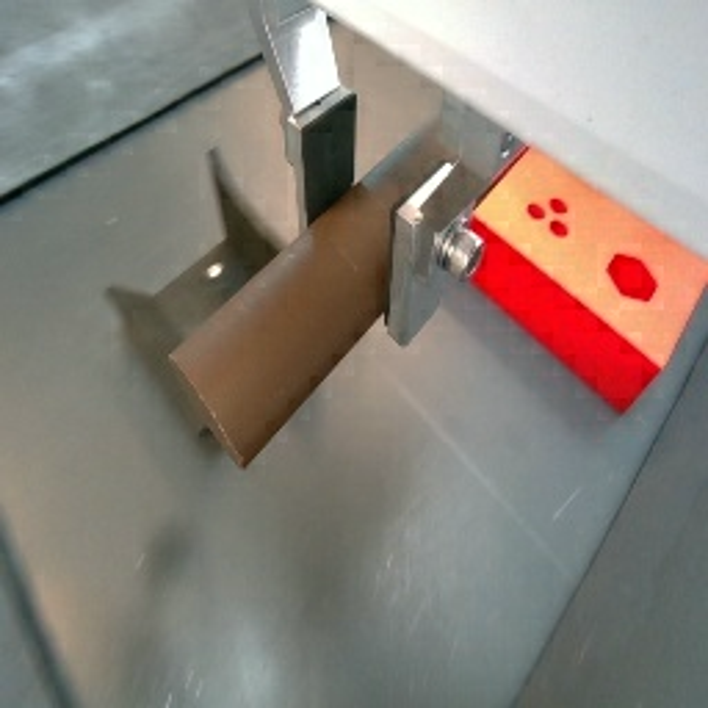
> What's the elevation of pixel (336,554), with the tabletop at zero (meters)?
It's 0.000 m up.
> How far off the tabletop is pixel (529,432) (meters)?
It's 0.000 m up.
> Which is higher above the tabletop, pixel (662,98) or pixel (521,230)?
It's pixel (662,98).
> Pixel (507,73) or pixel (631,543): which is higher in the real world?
Pixel (507,73) is higher.
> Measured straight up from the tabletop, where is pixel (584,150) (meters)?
It's 0.243 m up.
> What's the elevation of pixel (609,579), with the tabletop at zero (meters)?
It's 0.017 m up.
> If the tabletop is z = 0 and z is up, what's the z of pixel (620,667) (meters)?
It's 0.035 m up.
